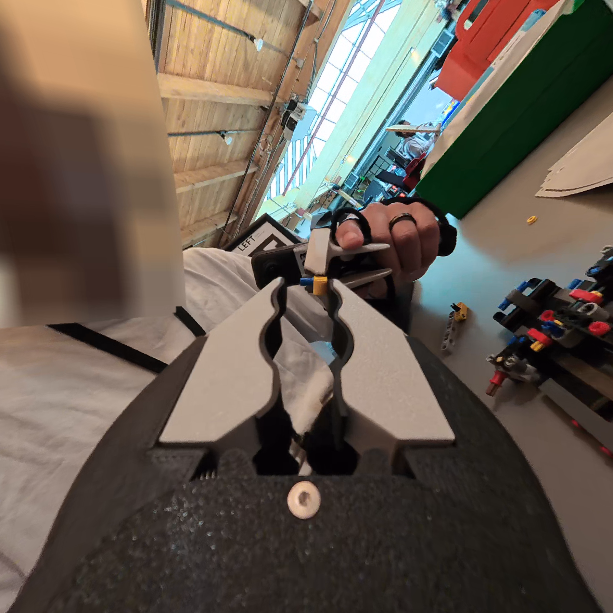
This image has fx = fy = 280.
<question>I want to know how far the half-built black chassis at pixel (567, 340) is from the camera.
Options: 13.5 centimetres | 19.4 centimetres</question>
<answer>13.5 centimetres</answer>
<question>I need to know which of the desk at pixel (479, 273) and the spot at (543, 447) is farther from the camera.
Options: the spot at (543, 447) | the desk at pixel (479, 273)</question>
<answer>the desk at pixel (479, 273)</answer>
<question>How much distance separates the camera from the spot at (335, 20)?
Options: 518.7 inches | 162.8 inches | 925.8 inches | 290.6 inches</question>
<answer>162.8 inches</answer>
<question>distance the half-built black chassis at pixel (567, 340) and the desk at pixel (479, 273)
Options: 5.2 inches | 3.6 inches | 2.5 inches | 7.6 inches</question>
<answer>7.6 inches</answer>
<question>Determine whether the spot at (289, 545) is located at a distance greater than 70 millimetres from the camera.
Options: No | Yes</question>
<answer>No</answer>
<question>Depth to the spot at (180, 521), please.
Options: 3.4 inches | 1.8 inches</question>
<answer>1.8 inches</answer>
